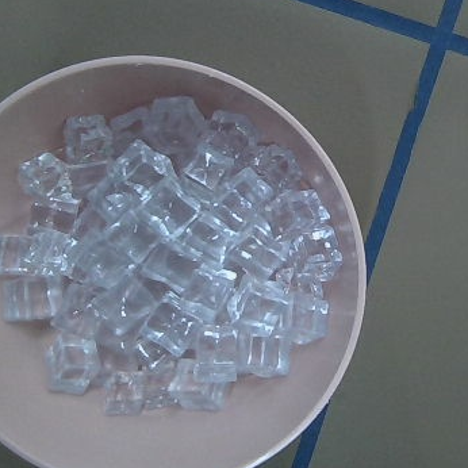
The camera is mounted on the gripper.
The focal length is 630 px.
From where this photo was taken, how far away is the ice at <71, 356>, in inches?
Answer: Roughly 13.2 inches.
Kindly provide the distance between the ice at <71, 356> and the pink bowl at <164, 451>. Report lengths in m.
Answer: Roughly 0.071 metres.
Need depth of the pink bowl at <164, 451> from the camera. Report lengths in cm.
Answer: Roughly 32.0 centimetres.
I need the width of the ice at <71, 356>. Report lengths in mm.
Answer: Roughly 27 millimetres.
